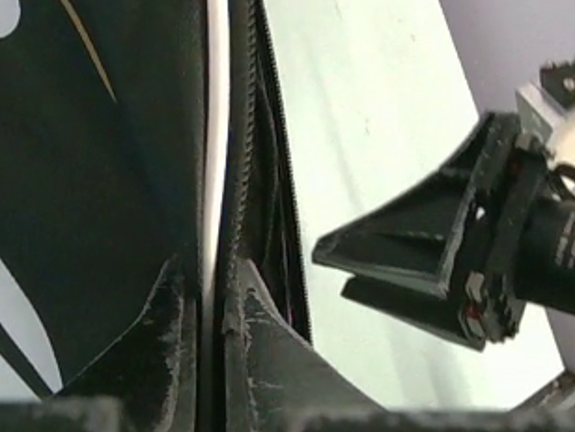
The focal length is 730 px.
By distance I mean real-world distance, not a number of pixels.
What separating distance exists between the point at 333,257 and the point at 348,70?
11.38 inches

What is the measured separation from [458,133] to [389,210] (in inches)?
16.99

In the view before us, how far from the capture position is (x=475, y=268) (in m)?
0.360

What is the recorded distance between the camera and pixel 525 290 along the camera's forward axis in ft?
1.223

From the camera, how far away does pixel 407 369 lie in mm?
570

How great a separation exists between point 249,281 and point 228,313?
0.015 meters

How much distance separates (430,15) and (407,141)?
0.708 ft

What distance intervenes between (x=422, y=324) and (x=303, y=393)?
1.148ft

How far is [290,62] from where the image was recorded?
564mm

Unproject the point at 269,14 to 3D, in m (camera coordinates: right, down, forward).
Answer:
(-0.015, -0.160, 0.561)

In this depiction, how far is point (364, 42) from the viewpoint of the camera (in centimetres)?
67.8

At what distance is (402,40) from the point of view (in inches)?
29.31

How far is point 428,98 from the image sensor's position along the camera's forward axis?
754 mm

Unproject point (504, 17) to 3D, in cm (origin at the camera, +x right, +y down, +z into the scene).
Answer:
(25.5, -23.6, 86.6)

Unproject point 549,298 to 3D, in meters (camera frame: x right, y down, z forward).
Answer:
(0.128, 0.039, 0.368)

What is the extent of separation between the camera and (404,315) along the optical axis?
42.1 centimetres

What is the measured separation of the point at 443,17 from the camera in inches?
33.95
